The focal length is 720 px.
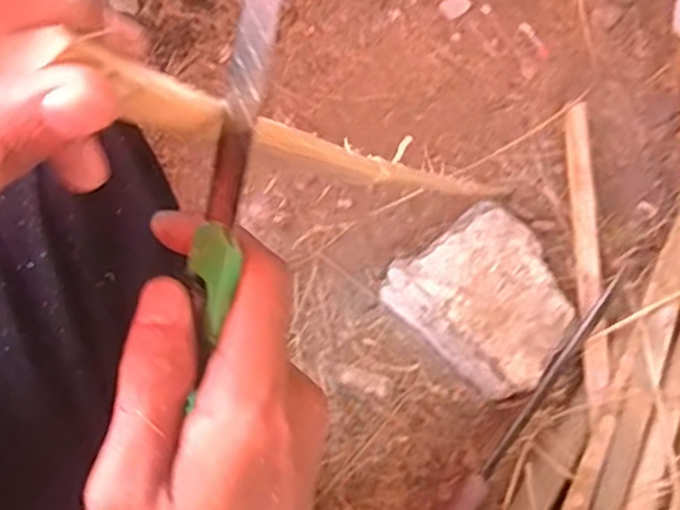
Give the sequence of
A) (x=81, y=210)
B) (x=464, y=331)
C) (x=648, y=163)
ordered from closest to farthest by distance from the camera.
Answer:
(x=81, y=210) < (x=464, y=331) < (x=648, y=163)

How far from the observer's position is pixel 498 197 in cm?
96.6

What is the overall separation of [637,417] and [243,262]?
753 mm

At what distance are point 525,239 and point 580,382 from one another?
17.7cm

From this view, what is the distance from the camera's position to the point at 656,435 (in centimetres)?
84.6

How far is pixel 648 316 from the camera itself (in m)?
0.879

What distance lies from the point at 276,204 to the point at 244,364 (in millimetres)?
758

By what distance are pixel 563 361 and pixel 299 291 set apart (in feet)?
1.044

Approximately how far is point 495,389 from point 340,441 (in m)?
0.190

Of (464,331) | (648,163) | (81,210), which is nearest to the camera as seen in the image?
(81,210)

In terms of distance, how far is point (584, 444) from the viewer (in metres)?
0.842

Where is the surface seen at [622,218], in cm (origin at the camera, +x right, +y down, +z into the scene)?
(36.3, -4.7, 99.6)

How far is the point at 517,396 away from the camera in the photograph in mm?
873

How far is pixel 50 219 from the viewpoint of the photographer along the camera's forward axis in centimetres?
34.9

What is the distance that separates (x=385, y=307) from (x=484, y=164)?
0.224 metres

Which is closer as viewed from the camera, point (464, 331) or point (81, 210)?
point (81, 210)

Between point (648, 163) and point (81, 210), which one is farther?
point (648, 163)

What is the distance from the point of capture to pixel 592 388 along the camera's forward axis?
34.22 inches

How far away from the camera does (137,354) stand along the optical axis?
0.647 ft

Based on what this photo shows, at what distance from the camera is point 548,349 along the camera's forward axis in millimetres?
852

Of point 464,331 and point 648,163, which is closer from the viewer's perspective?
point 464,331

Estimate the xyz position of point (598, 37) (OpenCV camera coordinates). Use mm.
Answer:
(369, -315, 1109)

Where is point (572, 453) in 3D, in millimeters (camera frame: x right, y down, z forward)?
(255, 223, 843)
